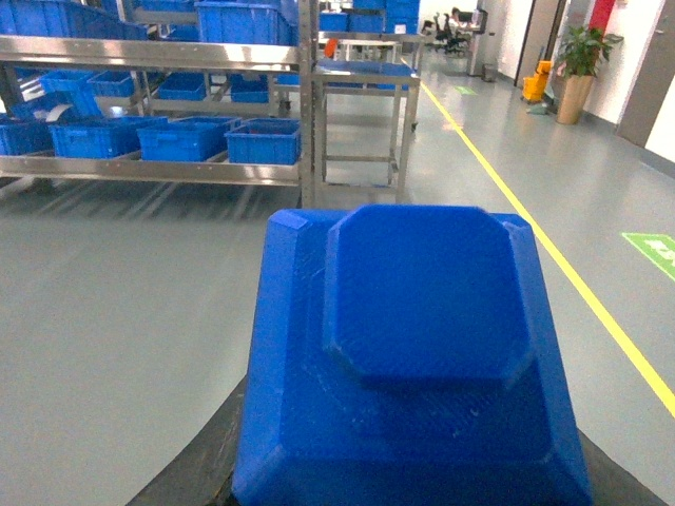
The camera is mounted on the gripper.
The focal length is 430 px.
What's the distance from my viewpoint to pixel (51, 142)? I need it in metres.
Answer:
2.361 m
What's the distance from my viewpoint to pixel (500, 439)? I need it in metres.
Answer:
0.062 m
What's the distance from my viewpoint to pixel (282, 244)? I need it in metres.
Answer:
0.070 m
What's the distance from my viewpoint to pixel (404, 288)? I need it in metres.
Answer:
0.062 m
